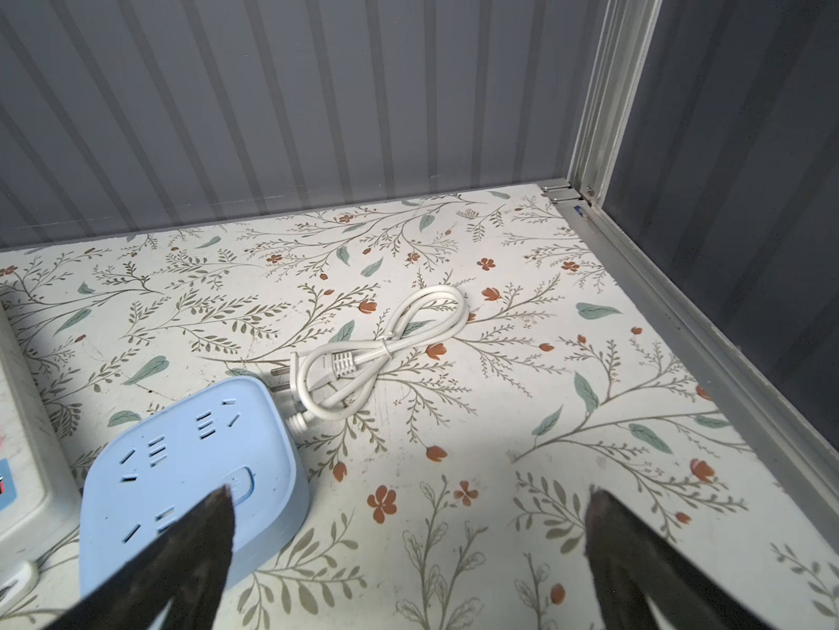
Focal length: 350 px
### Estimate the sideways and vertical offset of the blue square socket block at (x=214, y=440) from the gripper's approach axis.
You'd move 105mm left and 60mm down.

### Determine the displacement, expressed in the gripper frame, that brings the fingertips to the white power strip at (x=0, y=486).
Move the gripper 215mm left, 76mm down and 67mm forward.

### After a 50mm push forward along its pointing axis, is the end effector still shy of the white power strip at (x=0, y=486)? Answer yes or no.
Yes.

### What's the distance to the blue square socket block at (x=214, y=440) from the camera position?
Looks like 193mm.

